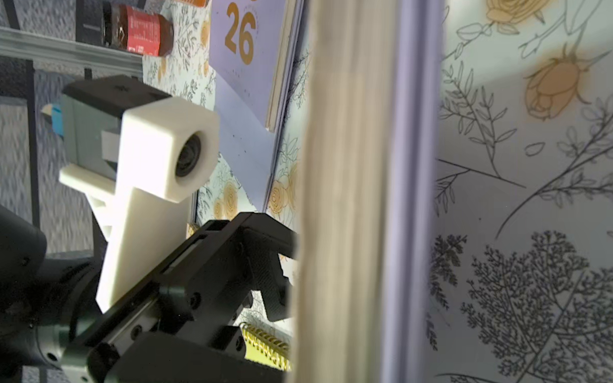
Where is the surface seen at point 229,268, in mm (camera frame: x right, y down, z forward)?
(-39, 38, 186)

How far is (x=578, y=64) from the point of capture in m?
0.101

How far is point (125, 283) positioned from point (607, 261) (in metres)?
0.183

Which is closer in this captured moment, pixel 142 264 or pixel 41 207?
pixel 142 264

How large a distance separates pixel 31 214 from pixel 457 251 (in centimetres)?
85.8

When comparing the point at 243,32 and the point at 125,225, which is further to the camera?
the point at 243,32

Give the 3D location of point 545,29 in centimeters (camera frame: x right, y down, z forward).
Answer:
(8.5, -5.4, 11.0)

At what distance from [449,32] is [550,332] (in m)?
0.120

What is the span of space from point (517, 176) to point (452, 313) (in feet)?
0.211

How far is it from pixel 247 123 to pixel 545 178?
0.258m

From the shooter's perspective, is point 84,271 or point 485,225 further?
point 84,271

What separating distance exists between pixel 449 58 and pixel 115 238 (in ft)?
0.515

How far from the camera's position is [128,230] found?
14.8 cm

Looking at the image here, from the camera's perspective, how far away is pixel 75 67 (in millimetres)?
794

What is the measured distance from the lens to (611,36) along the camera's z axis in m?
0.094

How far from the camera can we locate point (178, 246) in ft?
0.588

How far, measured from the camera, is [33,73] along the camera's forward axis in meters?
0.763

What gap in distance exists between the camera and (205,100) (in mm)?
439

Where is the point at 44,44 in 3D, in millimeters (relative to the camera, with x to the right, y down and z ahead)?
(-494, -261, 732)

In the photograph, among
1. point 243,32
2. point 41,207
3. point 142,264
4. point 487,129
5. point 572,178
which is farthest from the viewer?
point 41,207

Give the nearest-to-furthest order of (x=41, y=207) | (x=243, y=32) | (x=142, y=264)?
1. (x=142, y=264)
2. (x=243, y=32)
3. (x=41, y=207)

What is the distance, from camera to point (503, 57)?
123 millimetres

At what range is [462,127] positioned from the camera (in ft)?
0.454
